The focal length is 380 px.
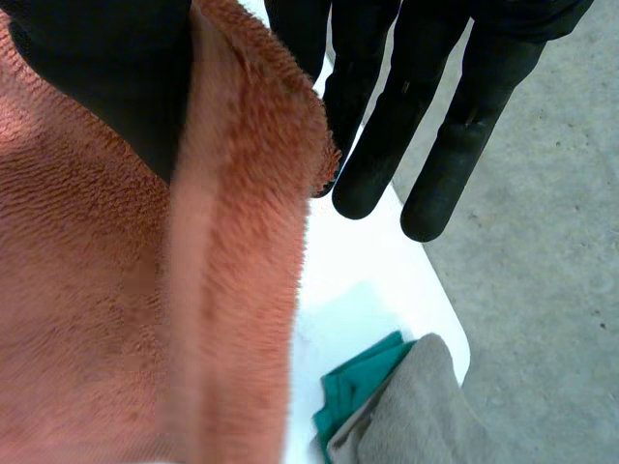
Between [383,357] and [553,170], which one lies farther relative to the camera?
[553,170]

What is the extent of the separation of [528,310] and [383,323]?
295 millimetres

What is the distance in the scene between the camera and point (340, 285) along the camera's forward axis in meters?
0.48

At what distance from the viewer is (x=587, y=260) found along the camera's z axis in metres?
0.57

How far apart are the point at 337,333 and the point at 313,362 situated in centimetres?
5.5

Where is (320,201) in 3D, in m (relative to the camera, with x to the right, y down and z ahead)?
(0.020, -0.037, 0.521)

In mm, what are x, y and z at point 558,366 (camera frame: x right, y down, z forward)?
(426, 233, 637)

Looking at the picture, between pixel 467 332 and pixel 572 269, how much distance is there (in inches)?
8.36

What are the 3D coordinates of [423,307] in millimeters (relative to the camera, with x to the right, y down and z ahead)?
(192, 130, 625)

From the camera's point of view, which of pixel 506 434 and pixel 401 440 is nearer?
pixel 401 440

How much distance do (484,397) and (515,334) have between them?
15.6cm

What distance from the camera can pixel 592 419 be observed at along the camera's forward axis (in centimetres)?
62.9

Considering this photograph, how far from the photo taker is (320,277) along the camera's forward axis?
1.514 ft

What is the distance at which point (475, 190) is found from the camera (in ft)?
2.10

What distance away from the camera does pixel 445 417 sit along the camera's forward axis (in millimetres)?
374

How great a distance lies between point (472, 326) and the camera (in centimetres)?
70.4

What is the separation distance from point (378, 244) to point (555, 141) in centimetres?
29.9

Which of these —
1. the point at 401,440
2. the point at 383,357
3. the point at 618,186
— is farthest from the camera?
the point at 618,186

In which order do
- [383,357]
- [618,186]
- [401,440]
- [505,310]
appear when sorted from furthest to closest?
[505,310], [618,186], [383,357], [401,440]

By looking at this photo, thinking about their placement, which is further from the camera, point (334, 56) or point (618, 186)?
point (334, 56)

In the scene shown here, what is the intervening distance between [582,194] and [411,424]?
45.1 centimetres

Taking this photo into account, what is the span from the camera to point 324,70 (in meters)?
0.69

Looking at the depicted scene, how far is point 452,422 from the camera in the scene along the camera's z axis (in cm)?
37.8
